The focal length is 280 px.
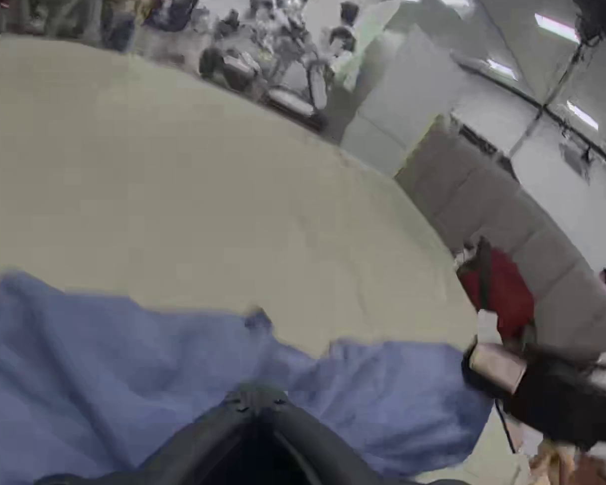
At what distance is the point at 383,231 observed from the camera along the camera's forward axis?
642 mm

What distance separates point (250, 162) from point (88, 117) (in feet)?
0.960

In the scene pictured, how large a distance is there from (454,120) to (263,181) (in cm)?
481.8

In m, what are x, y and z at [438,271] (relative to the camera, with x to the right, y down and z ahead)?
(0.357, 0.070, 0.695)

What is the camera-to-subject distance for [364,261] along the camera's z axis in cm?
47.2

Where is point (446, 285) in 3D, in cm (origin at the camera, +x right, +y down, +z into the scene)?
(36.3, 10.0, 65.7)

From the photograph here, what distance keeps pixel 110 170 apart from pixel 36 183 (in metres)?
0.093

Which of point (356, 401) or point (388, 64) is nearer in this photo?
point (356, 401)

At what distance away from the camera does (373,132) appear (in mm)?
3080

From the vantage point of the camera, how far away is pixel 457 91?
2.808 metres

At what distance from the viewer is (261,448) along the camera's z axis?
0.072 meters

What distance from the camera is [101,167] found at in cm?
26.8

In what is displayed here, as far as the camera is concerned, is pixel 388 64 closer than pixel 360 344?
No

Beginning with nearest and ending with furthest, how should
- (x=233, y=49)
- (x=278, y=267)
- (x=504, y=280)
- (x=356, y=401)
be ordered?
(x=356, y=401) → (x=278, y=267) → (x=504, y=280) → (x=233, y=49)

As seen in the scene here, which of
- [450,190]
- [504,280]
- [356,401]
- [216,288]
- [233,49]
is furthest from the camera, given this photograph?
[233,49]

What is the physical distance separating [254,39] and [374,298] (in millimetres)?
3688

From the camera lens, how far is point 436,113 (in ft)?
9.823

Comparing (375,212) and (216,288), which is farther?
(375,212)

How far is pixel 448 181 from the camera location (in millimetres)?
1011

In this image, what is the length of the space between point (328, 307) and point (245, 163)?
0.297 meters

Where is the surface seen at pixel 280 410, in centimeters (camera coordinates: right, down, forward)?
(-0.6, 5.3, 7.8)

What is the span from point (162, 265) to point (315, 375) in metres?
0.164

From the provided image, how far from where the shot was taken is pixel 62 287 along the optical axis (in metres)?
0.156
